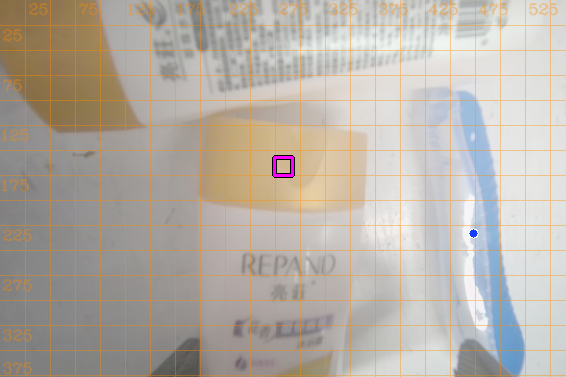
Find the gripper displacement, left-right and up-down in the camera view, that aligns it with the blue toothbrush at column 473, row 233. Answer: right by 5.1 centimetres, then up by 2.4 centimetres
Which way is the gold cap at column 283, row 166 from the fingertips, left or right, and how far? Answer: left by 0.6 centimetres
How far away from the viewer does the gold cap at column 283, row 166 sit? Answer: 6.4 centimetres
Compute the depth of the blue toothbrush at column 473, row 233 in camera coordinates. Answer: 10.3 centimetres
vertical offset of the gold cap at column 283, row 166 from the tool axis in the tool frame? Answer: up by 5.9 centimetres
